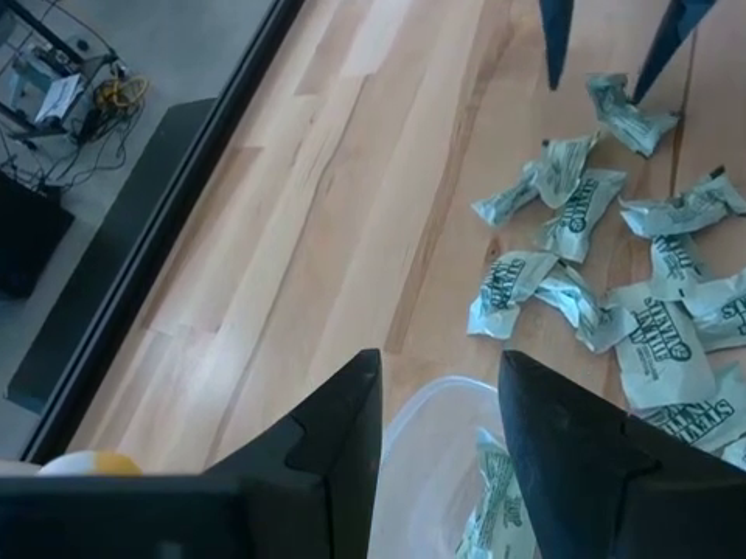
### Compared with the jaws, is the pale green sachet near (563,235) on the left or the right?
Easy: right.

### In the direction the gripper is pointing, how far off is the pale green sachet near (563,235)? I need it in meters.
Approximately 0.149 m.

